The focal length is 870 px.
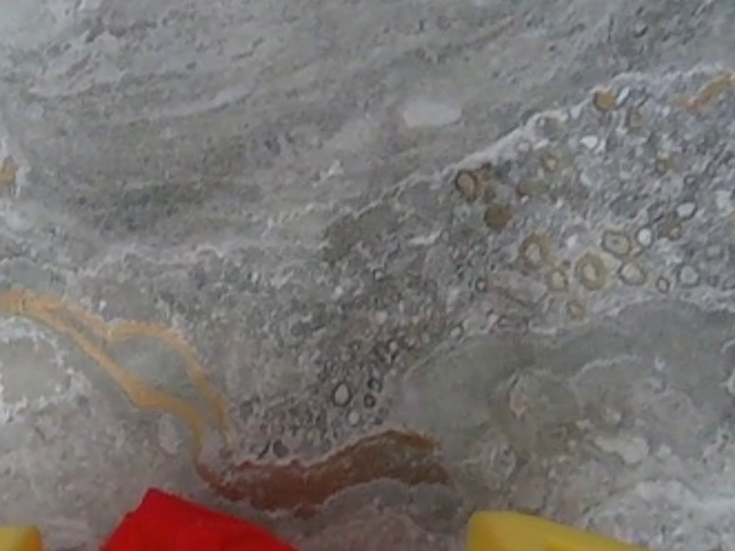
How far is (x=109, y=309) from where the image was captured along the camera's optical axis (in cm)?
11.9

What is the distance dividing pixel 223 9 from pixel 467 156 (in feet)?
0.127

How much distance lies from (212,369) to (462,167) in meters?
0.043

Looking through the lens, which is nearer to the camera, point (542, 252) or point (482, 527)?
point (482, 527)

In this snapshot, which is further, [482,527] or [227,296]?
[227,296]

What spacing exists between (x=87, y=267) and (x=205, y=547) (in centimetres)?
4.1

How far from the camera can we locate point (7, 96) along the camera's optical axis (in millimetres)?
118

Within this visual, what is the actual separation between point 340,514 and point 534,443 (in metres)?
0.027

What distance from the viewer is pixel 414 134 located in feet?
0.380

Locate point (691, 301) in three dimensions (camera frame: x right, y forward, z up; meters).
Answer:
(0.040, 0.115, -0.003)

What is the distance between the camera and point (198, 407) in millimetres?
119

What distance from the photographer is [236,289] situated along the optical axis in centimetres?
11.8

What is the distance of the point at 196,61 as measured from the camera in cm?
11.7

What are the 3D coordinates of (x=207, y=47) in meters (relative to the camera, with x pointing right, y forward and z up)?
(-0.022, 0.117, 0.031)

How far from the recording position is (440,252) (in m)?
0.116

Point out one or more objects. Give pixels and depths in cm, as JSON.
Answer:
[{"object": "veined grey table", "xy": [200, 32], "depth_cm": 11.7}]

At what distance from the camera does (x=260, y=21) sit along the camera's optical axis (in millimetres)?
116
